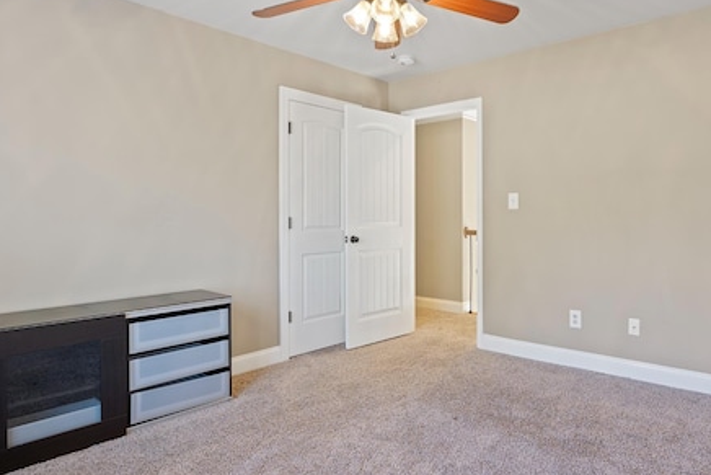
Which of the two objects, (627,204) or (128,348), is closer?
(128,348)

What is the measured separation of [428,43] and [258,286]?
2233mm

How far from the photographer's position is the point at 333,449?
245 cm

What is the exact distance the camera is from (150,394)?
284 cm

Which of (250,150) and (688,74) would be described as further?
(250,150)

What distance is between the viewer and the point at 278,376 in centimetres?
358

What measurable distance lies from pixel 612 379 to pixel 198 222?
9.95 ft

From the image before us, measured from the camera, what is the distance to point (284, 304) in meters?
3.94

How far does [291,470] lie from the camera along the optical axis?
2271mm

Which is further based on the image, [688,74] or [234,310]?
[234,310]

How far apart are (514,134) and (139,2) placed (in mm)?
2773

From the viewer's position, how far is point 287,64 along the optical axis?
3.91m

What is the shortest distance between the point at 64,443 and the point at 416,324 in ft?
10.6

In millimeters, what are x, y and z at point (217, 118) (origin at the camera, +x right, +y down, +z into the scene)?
(-953, -838, 3532)

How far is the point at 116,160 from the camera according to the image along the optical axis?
3080 millimetres

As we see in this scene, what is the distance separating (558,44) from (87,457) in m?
3.89

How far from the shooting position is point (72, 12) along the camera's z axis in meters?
2.86

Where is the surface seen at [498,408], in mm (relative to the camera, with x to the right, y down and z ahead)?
(846, 1006, 2859)

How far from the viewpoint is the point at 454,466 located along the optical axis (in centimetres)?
223

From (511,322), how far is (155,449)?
2.65 m

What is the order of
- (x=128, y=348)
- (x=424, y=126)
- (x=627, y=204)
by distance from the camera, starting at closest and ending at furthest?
1. (x=128, y=348)
2. (x=627, y=204)
3. (x=424, y=126)

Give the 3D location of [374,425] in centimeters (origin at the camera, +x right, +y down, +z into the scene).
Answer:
(11, 101, 270)

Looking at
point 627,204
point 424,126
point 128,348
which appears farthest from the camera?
point 424,126
